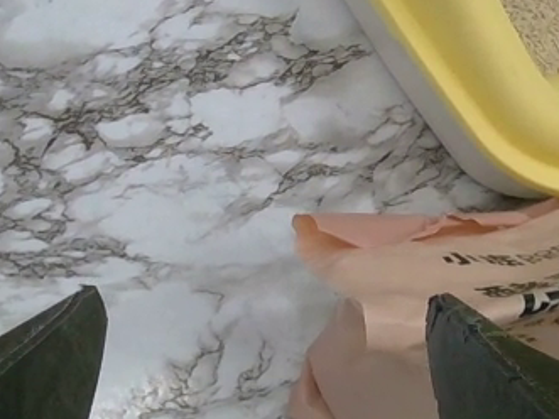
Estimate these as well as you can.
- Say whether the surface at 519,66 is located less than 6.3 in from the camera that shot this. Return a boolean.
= false
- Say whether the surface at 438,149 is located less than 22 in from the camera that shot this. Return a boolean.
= true
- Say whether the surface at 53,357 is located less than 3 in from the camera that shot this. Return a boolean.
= false
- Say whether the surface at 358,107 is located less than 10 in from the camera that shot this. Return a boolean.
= false
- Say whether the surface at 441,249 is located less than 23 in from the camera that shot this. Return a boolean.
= true
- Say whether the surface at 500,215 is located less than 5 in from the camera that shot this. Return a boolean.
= false
